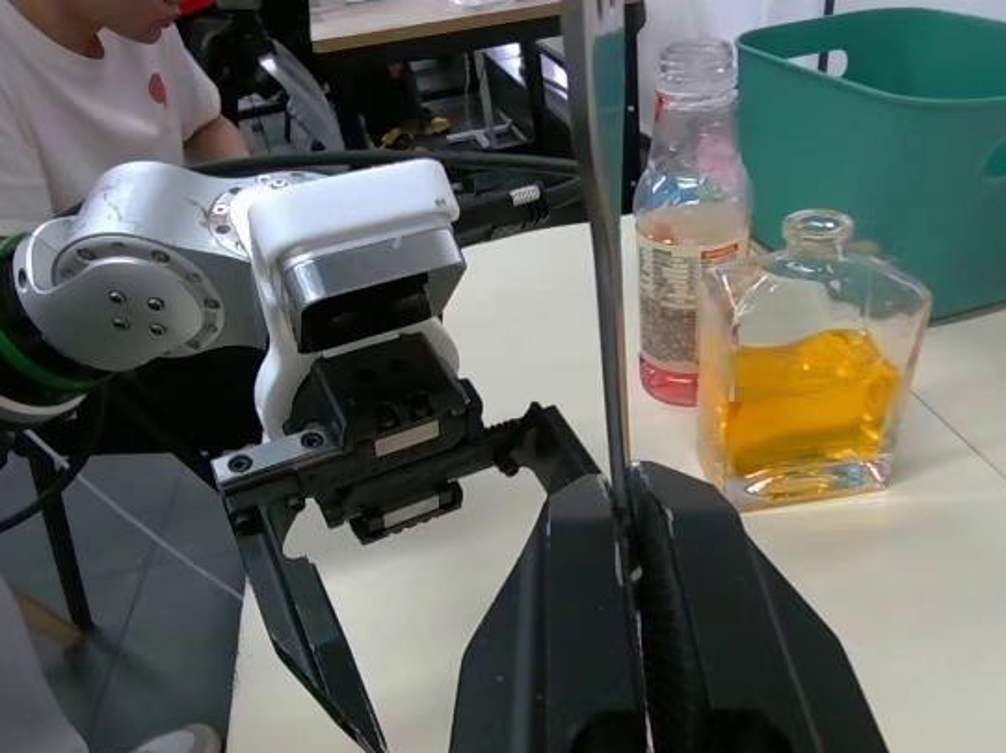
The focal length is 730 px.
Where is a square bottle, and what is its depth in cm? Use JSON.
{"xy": [806, 365], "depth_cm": 33.3}
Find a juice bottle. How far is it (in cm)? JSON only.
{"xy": [685, 224], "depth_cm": 38.4}
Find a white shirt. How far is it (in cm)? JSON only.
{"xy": [69, 112], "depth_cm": 84.9}
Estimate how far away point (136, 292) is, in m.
0.240
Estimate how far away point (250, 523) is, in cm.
18.6
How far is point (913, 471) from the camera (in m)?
0.387
